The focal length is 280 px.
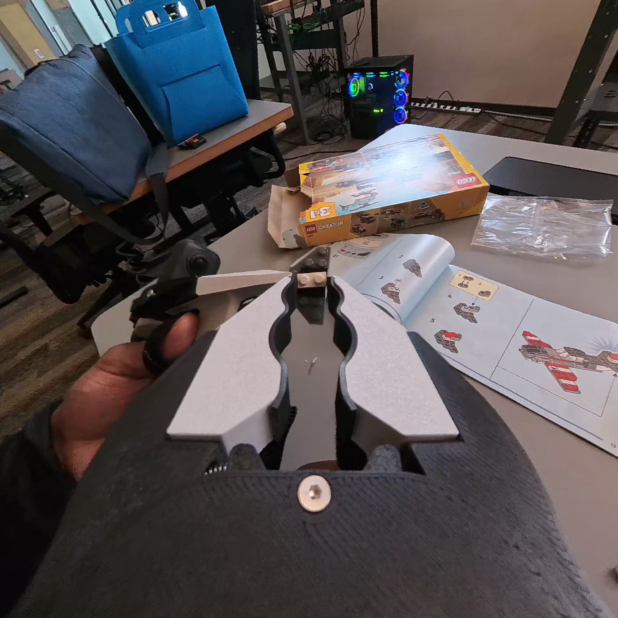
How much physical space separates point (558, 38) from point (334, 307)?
2789 millimetres

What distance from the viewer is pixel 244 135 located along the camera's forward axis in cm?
88.7

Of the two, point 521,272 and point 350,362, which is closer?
point 350,362

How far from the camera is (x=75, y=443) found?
18.7 cm

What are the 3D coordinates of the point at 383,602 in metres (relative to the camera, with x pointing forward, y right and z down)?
(0.040, 0.011, 0.042)

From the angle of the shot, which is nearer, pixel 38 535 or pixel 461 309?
pixel 38 535

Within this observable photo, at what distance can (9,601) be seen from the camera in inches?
7.60

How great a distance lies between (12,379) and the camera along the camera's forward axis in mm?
1514

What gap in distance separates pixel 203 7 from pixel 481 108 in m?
2.290

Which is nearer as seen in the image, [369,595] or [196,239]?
[369,595]

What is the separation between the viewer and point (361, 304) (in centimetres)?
11.0

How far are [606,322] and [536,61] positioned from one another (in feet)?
8.601

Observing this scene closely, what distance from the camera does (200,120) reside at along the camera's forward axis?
35.13 inches

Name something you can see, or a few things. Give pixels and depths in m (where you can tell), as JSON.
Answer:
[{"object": "open instruction booklet", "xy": [503, 338], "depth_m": 0.277}, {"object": "grey table", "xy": [583, 503], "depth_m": 0.194}, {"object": "yellow set box", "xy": [389, 194], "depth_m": 0.396}, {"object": "clear plastic bag", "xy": [543, 223]}, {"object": "white two-stud plate", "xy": [310, 279], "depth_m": 0.155}, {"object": "dark grey wedge plate", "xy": [316, 259], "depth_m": 0.164}]

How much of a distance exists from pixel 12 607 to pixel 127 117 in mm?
1028

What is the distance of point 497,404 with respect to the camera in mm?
244

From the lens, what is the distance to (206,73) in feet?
2.723

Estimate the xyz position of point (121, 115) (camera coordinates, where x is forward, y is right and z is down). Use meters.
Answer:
(0.790, -0.532, -0.552)
